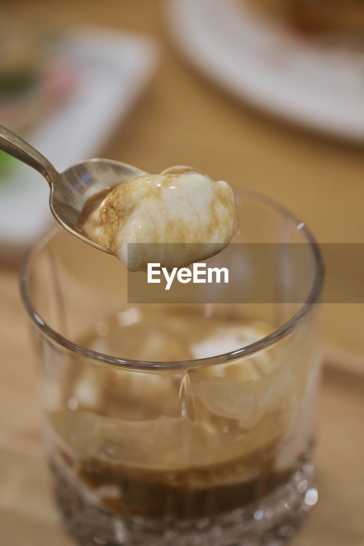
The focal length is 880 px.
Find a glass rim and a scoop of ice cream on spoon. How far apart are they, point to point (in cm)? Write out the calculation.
Glass rim: at (183, 363), depth: about 23.1 cm
Scoop of ice cream on spoon: at (164, 218), depth: about 24.1 cm
Offset across the image: about 3.9 cm
Depth offset = 24.1 - 23.1 = 1.0 cm
Distance = sqrt(offset across the image^2 + depth offset^2) = sqrt(3.9^2 + 1.0^2) = 4.0 cm
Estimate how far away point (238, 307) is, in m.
0.34
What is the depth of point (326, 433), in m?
0.32
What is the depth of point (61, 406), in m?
0.26
